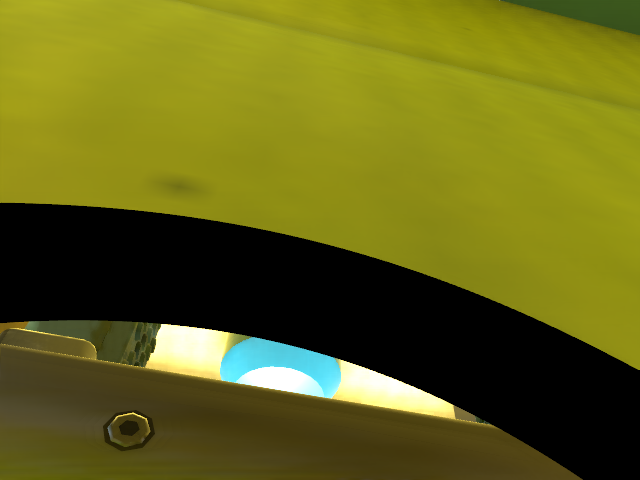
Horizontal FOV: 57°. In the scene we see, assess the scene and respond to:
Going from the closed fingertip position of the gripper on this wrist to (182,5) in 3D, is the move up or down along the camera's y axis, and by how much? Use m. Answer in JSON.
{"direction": "up", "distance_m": 0.017}

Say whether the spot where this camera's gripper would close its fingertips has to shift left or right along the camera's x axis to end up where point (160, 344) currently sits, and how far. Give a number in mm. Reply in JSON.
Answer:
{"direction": "left", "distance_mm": 55}

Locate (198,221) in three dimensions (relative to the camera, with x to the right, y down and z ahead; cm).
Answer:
(-0.5, -0.1, 2.6)

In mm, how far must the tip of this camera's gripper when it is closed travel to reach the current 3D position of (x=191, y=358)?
84

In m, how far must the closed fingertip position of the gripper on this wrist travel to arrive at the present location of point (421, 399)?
0.10

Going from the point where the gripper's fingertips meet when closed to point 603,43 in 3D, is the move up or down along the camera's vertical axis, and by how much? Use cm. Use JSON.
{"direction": "up", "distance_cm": 2.8}

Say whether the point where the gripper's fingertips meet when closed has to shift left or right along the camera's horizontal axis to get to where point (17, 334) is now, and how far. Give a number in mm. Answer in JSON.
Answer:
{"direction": "left", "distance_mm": 41}

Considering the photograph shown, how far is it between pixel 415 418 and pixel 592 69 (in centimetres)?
5.6

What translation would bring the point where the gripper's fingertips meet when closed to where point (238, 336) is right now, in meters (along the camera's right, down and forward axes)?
(-0.027, 0.037, 0.027)

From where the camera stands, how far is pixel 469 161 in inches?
1.31

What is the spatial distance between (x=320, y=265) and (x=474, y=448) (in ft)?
0.16

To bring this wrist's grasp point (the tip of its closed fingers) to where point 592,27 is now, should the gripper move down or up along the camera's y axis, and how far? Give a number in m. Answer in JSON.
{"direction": "up", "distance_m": 0.037}

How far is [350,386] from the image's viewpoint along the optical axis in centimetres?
21.0

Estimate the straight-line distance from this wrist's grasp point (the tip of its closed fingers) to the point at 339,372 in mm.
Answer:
58

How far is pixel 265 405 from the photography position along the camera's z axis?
0.210ft

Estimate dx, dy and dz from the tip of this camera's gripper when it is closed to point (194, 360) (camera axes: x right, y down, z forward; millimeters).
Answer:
(-45, 49, 51)

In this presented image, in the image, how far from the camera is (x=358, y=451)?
0.06 meters

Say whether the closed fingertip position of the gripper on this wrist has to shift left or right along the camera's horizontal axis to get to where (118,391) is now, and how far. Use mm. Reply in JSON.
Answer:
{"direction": "left", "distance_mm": 23}

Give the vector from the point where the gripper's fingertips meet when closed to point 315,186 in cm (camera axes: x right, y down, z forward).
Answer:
(-0.2, 0.6, -12.8)
